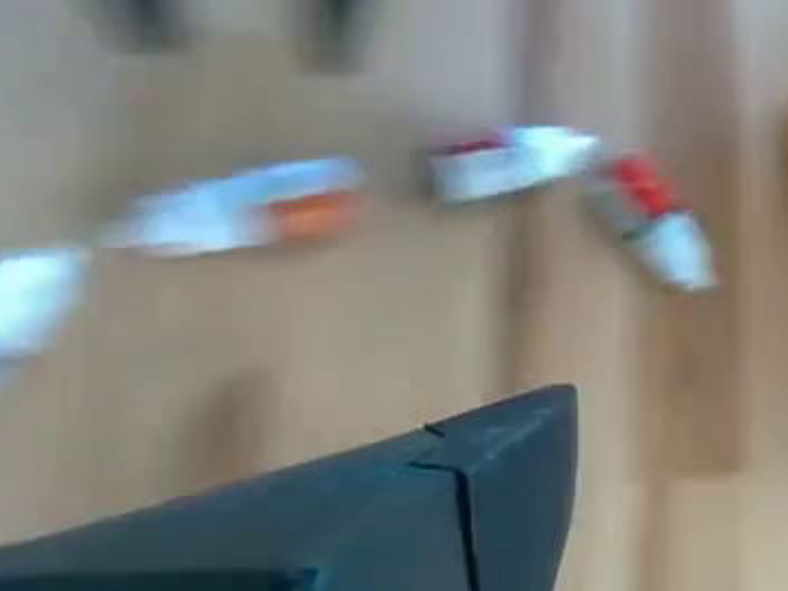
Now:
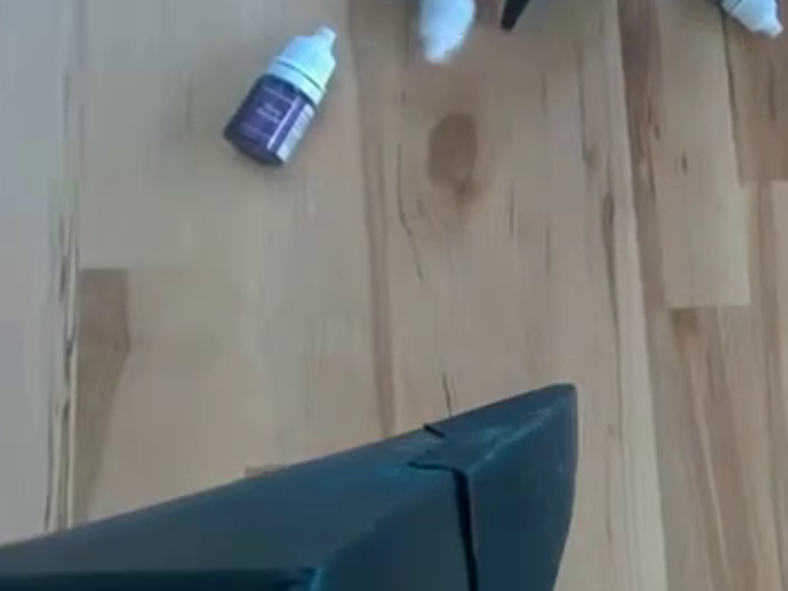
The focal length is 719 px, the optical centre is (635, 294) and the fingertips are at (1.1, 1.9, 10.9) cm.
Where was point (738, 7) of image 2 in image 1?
[648, 255]
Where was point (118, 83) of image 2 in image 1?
out of view
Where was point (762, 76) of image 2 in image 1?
[675, 340]
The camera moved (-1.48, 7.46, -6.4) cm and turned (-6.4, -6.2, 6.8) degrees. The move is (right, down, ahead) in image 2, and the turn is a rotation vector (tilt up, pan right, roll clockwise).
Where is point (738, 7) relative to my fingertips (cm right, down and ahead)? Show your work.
In image 1: (648, 255)
Lens distortion: small
With the camera's turn undone = (648, 255) rotated by (6.4, 6.2, -6.8) degrees = (717, 167)
Shift in y = 167 - 7 = 160 px
Pixels from centre = 167 - 294 = -127 px
Depth = (focal length * move down - pixels from centre * move ahead) / shift = (719 * 7.46 - (-127) * (-6.4)) / 160 = (5363.74 - 812.8) / 160 = 4550.94 / 160 = 28.4 cm
Right of the camera = (x - centre x) * depth / focal length = (738 - 635) * 28.4 / 719 = 4.1 cm
Down from the camera = (y - centre y) * depth / focal length = (7 - 294) * 28.4 / 719 = -11.3 cm
Offset = (right, down, depth) - fingertips = (4.1, -11.3, 28.4) - (1.1, 1.9, 10.9) = (3.0, -13.2, 17.5) cm
Is that point where the fingertips would close? no
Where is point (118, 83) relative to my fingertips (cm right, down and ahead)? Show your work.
In image 1: out of view, so can't triangulate
Depth ~ 22.1 cm
Right of the camera ~ -16.1 cm
Down from the camera ~ -6.6 cm
Offset = (right, down, depth) - fingertips = (-16.1, -6.6, 22.1) - (1.1, 1.9, 10.9) = (-17.2, -8.5, 11.2) cm
Is that point where the fingertips would close? no
